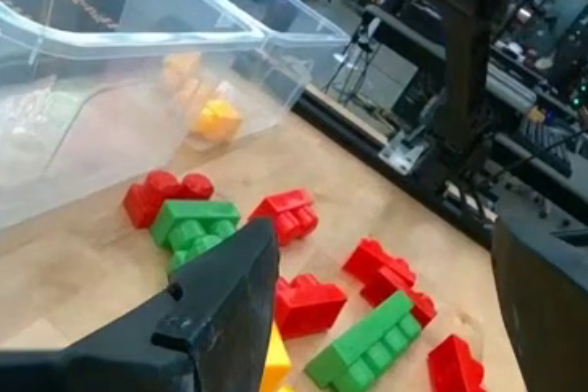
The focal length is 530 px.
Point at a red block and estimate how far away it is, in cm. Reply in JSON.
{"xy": [307, 299], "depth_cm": 39.2}
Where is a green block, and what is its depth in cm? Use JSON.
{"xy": [375, 329], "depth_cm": 40.7}
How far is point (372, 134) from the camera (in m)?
0.834
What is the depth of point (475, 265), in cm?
67.6
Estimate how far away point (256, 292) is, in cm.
8.5
